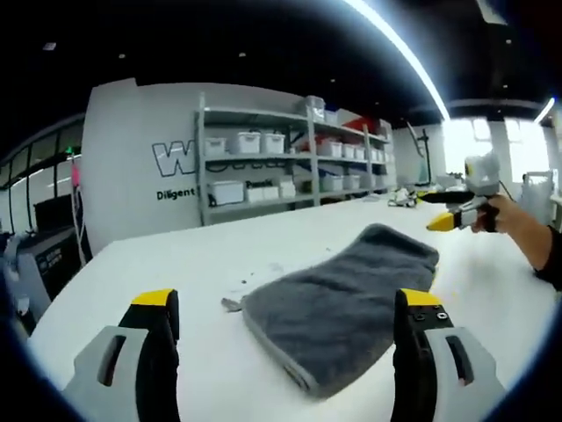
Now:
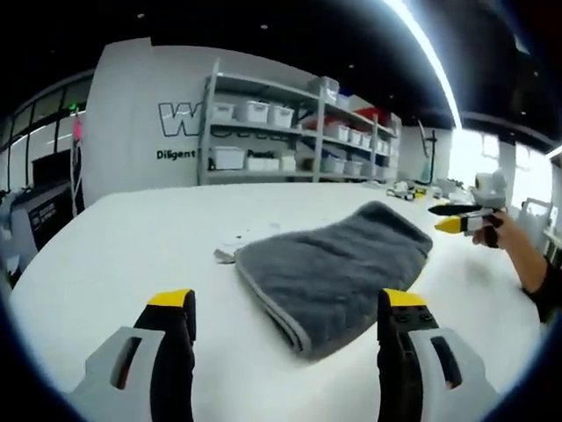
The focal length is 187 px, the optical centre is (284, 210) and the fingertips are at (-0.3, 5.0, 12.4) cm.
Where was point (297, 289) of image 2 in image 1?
[300, 335]
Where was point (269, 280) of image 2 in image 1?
[274, 328]
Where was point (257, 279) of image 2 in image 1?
[263, 327]
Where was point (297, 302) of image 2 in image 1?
[302, 348]
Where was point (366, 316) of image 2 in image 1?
[370, 351]
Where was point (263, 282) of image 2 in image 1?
[269, 330]
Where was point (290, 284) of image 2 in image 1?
[293, 330]
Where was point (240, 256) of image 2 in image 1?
[245, 303]
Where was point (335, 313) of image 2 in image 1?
[336, 356]
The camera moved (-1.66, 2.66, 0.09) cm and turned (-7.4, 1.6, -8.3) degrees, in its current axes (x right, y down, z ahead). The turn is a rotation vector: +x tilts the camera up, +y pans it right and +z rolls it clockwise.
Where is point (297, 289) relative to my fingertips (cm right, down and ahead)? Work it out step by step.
In image 1: (300, 335)
Lens distortion: large, but it has little effect on this depth
Corrected for the turn = (300, 335) rotated by (7.4, -1.6, 8.3) degrees = (279, 303)
Parallax in x = 279 - 297 = -18 px
Pixels from centre = 279 - 284 = -5 px
Depth = (focal length * move right - pixels from centre * move ahead) / parallax = (187 * (-1.66) - (-5) * 0.09) / (-18) = (-310.42 - (-0.45)) / (-18) = -309.97 / (-18) = 17.2 cm
Right of the camera: about 1.3 cm
Down from the camera: about 7.8 cm
Offset = (right, down, depth) - fingertips = (1.3, 7.8, 17.2) - (-0.3, 5.0, 12.4) = (1.6, 2.8, 4.8) cm
Between the fingers? no
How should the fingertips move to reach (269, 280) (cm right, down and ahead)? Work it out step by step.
In image 1: (274, 328)
Lens distortion: too large to triangulate
Depth by eye: about 17.8 cm
Right of the camera: about -1.5 cm
Down from the camera: about 7.1 cm
Offset = (right, down, depth) - fingertips = (-1.5, 7.1, 17.8) - (-0.3, 5.0, 12.4) = (-1.2, 2.1, 5.4) cm
Between the fingers? no
